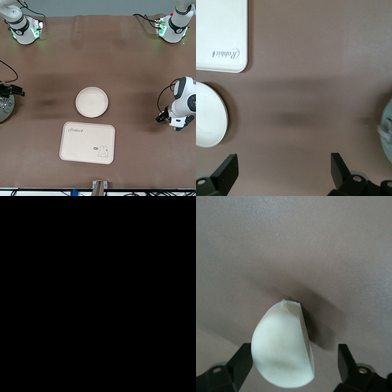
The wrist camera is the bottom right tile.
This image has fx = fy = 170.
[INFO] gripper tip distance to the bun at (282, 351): 48 millimetres
